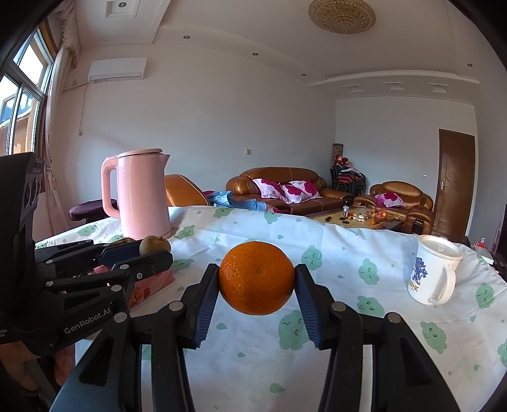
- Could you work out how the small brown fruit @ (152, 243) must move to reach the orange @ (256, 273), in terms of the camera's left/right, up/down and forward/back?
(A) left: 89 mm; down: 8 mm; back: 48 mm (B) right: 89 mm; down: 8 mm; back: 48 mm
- (B) right: 89 mm; down: 8 mm; back: 48 mm
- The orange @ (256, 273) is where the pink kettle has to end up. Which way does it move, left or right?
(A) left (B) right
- (B) right
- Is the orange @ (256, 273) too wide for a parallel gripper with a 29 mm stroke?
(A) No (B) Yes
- (B) Yes
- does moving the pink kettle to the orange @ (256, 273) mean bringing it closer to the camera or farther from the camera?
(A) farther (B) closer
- (B) closer
